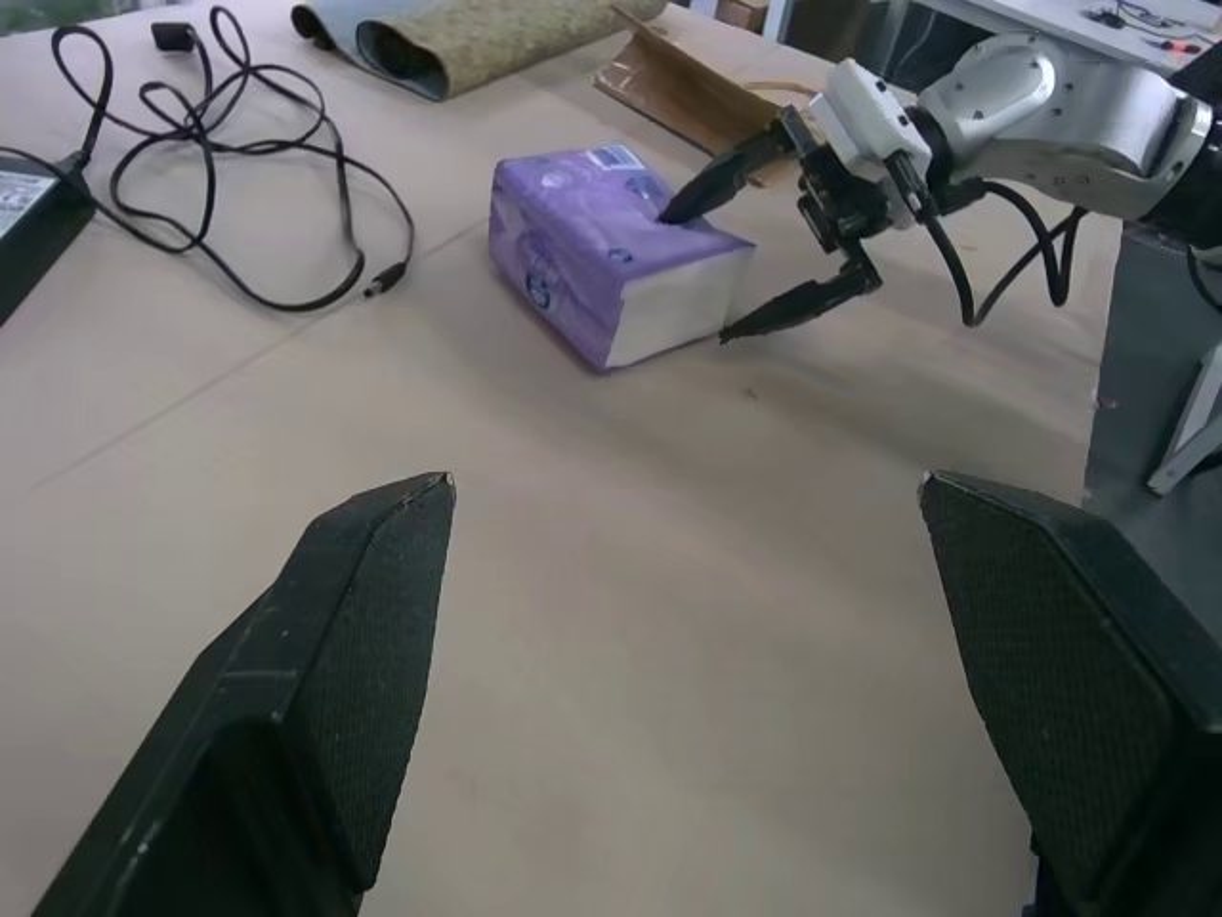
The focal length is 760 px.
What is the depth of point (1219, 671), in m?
0.059
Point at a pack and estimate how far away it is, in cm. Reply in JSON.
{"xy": [600, 258], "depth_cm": 35.6}
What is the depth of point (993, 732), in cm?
8.3
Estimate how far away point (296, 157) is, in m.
0.481
